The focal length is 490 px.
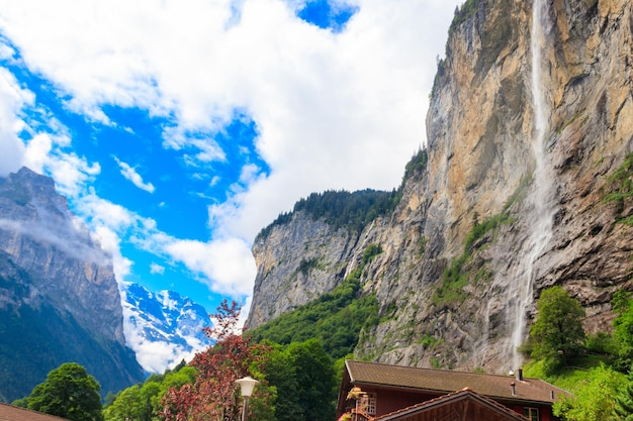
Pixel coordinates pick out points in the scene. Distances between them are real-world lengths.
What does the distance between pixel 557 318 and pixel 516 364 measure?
12240 millimetres

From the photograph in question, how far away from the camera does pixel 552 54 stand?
2808 inches

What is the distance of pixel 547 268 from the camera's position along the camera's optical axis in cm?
5850

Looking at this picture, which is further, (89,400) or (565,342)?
(89,400)

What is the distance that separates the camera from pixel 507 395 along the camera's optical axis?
30.5 metres

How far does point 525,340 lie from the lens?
5697 centimetres

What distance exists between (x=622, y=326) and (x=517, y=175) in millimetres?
45589

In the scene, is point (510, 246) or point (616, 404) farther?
point (510, 246)

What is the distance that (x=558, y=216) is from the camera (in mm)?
61562

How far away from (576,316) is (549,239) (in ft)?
57.8

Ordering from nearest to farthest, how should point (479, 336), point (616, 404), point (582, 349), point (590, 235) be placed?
point (616, 404) < point (582, 349) < point (590, 235) < point (479, 336)

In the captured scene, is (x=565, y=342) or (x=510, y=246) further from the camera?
(x=510, y=246)

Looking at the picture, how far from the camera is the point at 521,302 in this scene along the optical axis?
62094mm

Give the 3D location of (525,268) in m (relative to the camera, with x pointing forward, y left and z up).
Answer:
(64.31, -27.28, -7.53)

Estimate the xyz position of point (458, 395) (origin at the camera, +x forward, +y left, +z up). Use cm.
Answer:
(1919, -554, -721)

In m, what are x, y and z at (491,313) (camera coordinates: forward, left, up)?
(66.81, -23.81, -14.00)

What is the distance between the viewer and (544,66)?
73812 mm

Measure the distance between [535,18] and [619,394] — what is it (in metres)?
68.8

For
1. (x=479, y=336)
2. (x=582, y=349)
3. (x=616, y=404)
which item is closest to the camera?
(x=616, y=404)

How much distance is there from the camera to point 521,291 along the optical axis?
207ft

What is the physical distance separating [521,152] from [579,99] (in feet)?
50.3

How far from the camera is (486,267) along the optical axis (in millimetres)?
75312

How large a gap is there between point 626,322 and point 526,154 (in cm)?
4541
